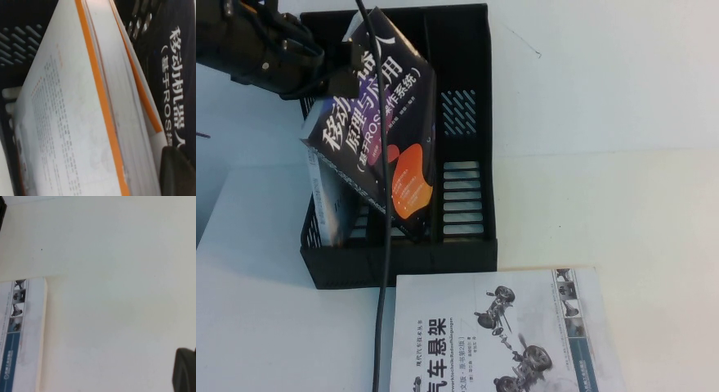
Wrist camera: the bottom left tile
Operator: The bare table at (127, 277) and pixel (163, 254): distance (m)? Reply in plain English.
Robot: The vector from the bare table at (127, 277) to pixel (163, 254) has a length of 0.078 m.
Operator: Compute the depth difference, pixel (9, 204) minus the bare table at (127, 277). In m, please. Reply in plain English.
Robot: Relative to the camera, pixel (9, 204) is deeper than the bare table at (127, 277) by 0.168 m.
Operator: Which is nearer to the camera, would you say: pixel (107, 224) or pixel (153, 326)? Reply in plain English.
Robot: Out of pixel (107, 224) and pixel (153, 326), closest to the camera is pixel (153, 326).
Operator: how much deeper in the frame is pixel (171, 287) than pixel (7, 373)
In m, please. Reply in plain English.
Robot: Pixel (171, 287) is farther from the camera than pixel (7, 373) by 0.064 m.
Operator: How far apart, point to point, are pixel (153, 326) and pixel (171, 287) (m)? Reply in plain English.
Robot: A string stretched from pixel (153, 326) to pixel (171, 287) would measure 0.076 m.
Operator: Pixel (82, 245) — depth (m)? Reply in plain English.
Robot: The camera depth at pixel (82, 245) is 0.483 m.
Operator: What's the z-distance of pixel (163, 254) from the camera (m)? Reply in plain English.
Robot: The depth of pixel (163, 254) is 0.441 m.
